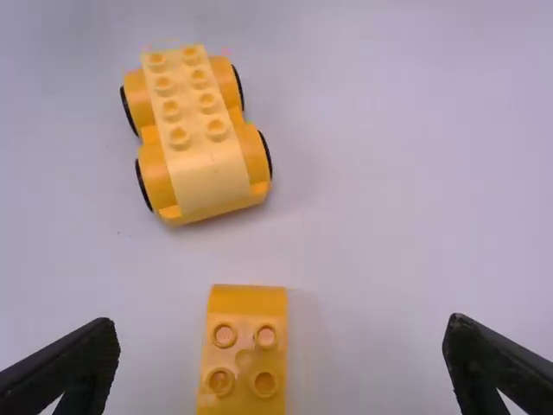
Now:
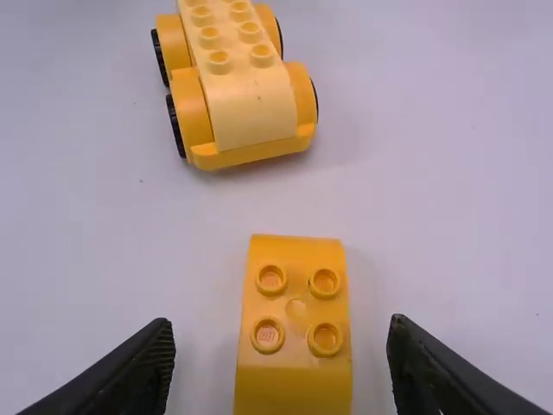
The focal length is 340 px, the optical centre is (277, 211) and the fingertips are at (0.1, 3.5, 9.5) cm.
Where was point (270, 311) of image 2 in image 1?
[222, 362]
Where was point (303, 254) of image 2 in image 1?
[250, 314]
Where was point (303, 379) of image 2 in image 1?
out of view
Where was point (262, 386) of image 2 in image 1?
out of view
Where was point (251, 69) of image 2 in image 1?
[208, 143]
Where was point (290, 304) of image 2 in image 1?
[238, 355]
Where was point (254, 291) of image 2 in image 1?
[210, 344]
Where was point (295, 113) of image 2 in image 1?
[247, 180]
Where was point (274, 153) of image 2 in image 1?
[232, 208]
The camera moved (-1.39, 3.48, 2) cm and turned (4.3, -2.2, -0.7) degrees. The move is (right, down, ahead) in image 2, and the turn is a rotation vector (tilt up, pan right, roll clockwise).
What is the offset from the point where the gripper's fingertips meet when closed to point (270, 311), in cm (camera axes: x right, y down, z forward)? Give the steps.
In image 1: (222, 362)
Lens distortion: small
Corrected for the turn = (222, 362) rotated by (-4.3, 2.2, 0.7) degrees = (231, 392)
Parallax in y = 392 - 311 = 81 px
Pixels from centre = 392 - 211 = 181 px
Depth = (focal length * move down - pixels from centre * move ahead) / parallax = (340 * 3.48 - 181 * 2) / 81 = (1183.2 - 362) / 81 = 821.2 / 81 = 10.1 cm
Right of the camera = (x - centre x) * depth / focal length = (270 - 277) * 10.1 / 340 = -0.2 cm
Down from the camera = (y - centre y) * depth / focal length = (311 - 211) * 10.1 / 340 = 3.0 cm
Offset = (right, down, depth) - fingertips = (-0.2, 3.0, 10.1) - (0.1, 3.5, 9.5) = (-0.3, -0.5, 0.6) cm
Between the fingers? maybe
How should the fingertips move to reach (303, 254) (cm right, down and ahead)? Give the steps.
In image 1: (250, 314)
Lens distortion: small
Corrected for the turn = (250, 314) rotated by (-4.3, 2.2, 0.7) degrees = (261, 342)
Parallax in y = 342 - 254 = 88 px
Pixels from centre = 342 - 211 = 131 px
Depth = (focal length * move down - pixels from centre * move ahead) / parallax = (340 * 3.48 - 131 * 2) / 88 = (1183.2 - 262) / 88 = 921.2 / 88 = 10.5 cm
Right of the camera = (x - centre x) * depth / focal length = (303 - 277) * 10.5 / 340 = 0.8 cm
Down from the camera = (y - centre y) * depth / focal length = (254 - 211) * 10.5 / 340 = 1.3 cm
Offset = (right, down, depth) - fingertips = (0.8, 1.3, 10.5) - (0.1, 3.5, 9.5) = (0.7, -2.2, 1.0) cm
Between the fingers? no
